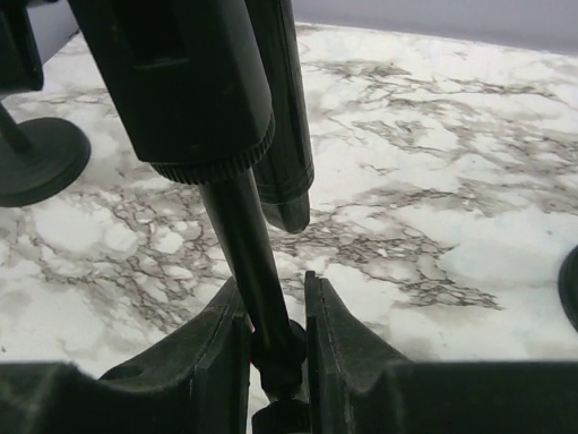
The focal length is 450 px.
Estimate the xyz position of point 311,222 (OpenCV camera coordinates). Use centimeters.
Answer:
(1.9, 0.5, 36.4)

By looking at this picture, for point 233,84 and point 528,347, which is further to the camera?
point 528,347

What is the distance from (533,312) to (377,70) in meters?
0.300

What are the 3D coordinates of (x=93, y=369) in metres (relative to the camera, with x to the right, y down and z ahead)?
(-0.135, 0.105, 0.304)

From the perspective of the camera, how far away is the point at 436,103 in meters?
0.441

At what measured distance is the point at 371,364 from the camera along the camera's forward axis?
2.99 inches

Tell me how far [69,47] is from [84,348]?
43.1 cm

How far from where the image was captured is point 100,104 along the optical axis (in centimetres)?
49.3

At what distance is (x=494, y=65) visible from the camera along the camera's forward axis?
18.57 inches

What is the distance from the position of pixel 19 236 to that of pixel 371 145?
0.322m

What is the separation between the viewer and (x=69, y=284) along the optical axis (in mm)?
350

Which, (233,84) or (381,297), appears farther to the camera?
(381,297)

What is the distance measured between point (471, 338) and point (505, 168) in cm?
16.6

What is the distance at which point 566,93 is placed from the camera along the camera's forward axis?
1.423ft

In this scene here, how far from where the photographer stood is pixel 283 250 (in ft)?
1.148

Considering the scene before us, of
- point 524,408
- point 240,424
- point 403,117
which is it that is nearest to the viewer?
point 524,408

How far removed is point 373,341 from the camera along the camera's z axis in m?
0.089

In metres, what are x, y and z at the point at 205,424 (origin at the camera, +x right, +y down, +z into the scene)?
(-0.015, 0.036, 0.076)

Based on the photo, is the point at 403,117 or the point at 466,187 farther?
the point at 403,117

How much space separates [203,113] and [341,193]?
0.318 m

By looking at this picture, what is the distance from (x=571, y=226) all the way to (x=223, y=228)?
1.115ft

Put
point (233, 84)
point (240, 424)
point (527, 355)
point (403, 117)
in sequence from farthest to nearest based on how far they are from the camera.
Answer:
point (403, 117) > point (527, 355) > point (240, 424) > point (233, 84)

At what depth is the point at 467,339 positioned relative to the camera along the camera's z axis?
0.953 ft
